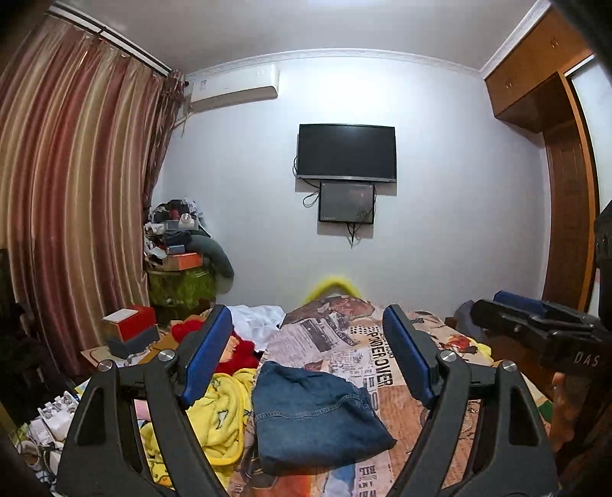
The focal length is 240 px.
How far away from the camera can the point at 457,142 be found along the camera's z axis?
154.3 cm

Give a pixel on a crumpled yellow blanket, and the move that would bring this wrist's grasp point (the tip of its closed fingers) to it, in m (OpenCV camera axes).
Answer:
(218,417), offset (-0.192, 0.336, 0.252)

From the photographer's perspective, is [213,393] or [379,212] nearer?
[213,393]

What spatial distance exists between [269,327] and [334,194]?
3.643 ft

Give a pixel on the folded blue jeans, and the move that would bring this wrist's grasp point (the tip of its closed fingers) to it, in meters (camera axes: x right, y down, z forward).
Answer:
[314, 417], offset (0.014, 0.317, 0.259)

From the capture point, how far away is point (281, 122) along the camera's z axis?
1757mm

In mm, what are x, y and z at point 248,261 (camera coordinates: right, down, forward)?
(-490, 129, 1908)

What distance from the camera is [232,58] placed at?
163.7cm

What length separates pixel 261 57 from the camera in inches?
65.54

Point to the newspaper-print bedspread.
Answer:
[344,337]

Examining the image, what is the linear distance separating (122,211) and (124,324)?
3.271 ft

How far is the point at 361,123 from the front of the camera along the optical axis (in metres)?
1.656

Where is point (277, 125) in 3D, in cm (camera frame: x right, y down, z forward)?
(-24.6, -100.5, 176.3)

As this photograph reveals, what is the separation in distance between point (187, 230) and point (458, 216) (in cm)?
213.5

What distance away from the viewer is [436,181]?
161.0 cm

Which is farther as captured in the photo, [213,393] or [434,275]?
[434,275]

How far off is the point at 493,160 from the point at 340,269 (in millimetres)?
1708

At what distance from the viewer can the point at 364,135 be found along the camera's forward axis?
1607 mm

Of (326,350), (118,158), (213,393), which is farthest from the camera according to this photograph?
(118,158)

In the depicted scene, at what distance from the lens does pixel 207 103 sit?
1773 mm
